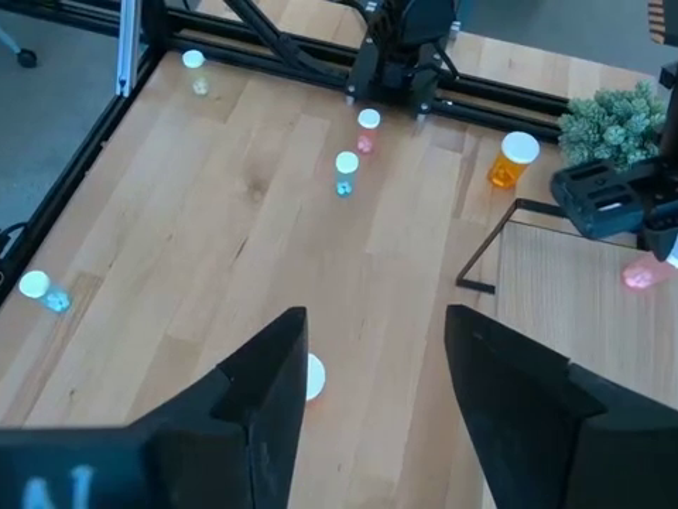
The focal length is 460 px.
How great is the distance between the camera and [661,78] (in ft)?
0.912

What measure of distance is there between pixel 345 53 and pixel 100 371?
0.547 m

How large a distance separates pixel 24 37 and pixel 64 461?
2.363 meters

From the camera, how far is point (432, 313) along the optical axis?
53.2cm

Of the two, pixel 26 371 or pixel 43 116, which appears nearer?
pixel 26 371

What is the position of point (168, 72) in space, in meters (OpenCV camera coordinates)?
(-0.256, -0.273, 0.681)

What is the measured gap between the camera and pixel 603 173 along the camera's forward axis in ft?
0.967

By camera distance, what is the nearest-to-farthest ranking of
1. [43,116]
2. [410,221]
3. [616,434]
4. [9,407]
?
[616,434]
[9,407]
[410,221]
[43,116]

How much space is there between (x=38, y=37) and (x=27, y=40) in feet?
0.143

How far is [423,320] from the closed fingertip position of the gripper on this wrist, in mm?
431

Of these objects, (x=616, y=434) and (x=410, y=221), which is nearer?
(x=616, y=434)

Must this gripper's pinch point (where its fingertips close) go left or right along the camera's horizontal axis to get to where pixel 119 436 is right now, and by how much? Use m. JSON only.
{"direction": "left", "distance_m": 0.026}

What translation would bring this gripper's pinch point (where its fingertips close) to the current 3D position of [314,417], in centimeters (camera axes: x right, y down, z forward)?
(-3.5, 15.0, 36.3)

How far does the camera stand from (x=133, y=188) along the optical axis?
586mm

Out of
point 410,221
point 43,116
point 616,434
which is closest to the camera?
point 616,434

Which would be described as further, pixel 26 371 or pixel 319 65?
pixel 319 65

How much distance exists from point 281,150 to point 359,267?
0.202 m

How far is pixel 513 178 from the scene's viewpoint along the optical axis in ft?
1.972

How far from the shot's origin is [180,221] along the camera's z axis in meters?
0.568

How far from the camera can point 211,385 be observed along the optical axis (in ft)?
0.223

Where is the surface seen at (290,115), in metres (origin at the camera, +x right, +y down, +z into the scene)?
(-0.070, -0.199, 0.656)

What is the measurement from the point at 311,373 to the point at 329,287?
0.133 meters

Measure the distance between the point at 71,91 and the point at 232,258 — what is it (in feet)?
5.190

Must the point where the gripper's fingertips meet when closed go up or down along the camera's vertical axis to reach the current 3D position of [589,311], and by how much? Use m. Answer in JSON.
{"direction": "down", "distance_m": 0.030}

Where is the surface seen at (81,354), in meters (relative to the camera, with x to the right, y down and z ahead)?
(-0.277, 0.107, 0.487)

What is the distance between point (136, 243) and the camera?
21.65 inches

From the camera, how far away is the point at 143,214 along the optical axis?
56.9cm
